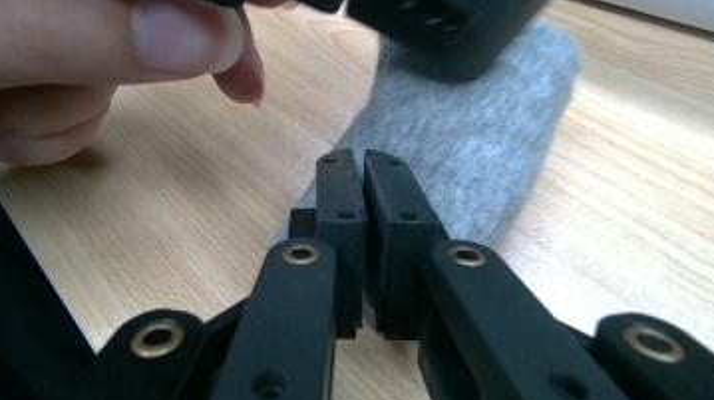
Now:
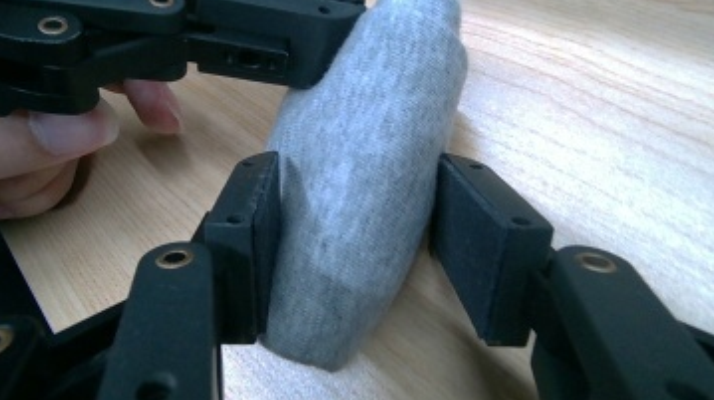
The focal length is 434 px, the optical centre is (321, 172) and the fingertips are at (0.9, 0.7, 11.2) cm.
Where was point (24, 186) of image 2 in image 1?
[45, 120]
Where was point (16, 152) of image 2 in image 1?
[100, 48]
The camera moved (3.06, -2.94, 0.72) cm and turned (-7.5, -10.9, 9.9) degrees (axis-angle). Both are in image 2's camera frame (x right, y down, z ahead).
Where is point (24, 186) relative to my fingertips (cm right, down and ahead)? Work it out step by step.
In image 1: (45, 120)
Lens distortion: small
Corrected for the turn = (45, 120) rotated by (7.5, 10.9, -9.9) degrees = (137, 107)
Shift in x = 137 − 24 = 113 px
Pixels from centre = 137 − 321 = -184 px
Depth = (focal length × move right − pixels from centre × move ahead) / shift = (434 × 3.06 − (-184) × 0.72) / 113 = (1328.04 − (-132.48)) / 113 = 1460.52 / 113 = 12.9 cm
Right of the camera = (x − centre x) × depth / focal length = (24 − 321) × 12.9 / 434 = -8.8 cm
Down from the camera = (y − centre y) × depth / focal length = (186 − 172) × 12.9 / 434 = 0.4 cm
From the fingertips = (right, down, depth) − fingertips = (-8.8, 0.4, 12.9) − (0.9, 0.7, 11.2) = (-9.7, -0.3, 1.7) cm
Would the fingertips close on that exact spot? no
